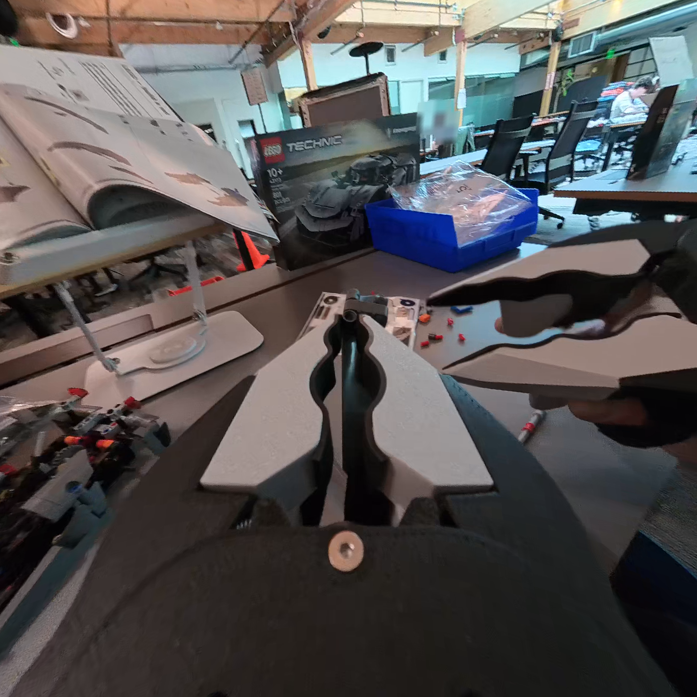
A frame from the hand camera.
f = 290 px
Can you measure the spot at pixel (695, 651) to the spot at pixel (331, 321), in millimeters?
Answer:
388
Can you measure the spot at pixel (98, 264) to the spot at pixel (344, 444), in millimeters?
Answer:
333
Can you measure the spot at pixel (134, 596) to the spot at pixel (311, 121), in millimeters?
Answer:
1073
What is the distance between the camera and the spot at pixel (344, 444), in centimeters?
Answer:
12.4
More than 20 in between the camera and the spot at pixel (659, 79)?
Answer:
Yes.
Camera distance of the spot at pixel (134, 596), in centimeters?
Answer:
4.4
